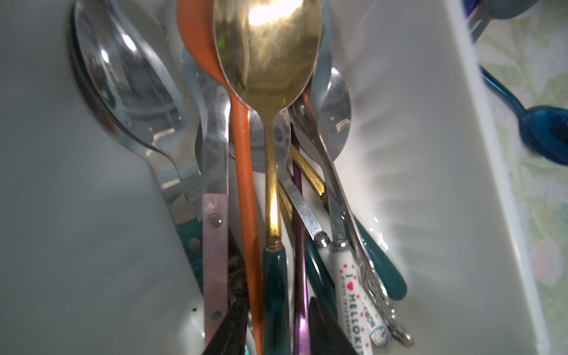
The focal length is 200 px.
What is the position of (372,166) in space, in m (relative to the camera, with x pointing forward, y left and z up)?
(0.127, -0.060, 0.014)

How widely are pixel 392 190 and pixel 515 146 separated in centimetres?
12.3

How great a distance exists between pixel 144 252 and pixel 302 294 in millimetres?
90

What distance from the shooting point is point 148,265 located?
4.46 inches

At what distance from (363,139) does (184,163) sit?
0.339 feet

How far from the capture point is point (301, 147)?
10.8 cm

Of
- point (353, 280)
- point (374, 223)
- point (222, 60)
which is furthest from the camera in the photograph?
point (374, 223)

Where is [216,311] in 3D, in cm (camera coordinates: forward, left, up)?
(9.4, 2.9, -5.4)

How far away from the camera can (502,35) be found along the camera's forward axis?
149mm

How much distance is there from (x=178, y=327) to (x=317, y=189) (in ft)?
0.365

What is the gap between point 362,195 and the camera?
0.419 feet

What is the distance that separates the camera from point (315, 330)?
7.7 cm

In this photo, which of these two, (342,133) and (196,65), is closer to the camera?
(196,65)

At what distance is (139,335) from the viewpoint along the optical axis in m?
0.116

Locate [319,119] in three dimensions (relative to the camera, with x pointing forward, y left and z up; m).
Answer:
(0.099, -0.021, 0.032)

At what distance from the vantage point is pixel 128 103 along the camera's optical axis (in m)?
0.084

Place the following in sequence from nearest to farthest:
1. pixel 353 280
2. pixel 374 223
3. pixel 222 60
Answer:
1. pixel 222 60
2. pixel 353 280
3. pixel 374 223

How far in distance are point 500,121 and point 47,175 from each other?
0.297m

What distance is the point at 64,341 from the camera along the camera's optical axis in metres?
0.110

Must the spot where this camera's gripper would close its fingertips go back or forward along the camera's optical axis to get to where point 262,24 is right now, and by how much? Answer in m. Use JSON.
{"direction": "back", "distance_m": 0.018}

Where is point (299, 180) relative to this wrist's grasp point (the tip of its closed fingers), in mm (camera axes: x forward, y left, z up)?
(15, -11, 55)

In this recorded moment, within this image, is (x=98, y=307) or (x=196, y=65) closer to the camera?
(x=196, y=65)

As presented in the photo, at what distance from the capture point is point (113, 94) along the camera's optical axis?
0.082 m

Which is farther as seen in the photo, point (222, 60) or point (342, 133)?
point (342, 133)

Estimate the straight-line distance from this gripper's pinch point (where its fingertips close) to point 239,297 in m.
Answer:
0.019

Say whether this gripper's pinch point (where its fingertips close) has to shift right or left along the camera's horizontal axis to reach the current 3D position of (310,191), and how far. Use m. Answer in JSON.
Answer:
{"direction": "right", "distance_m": 0.018}
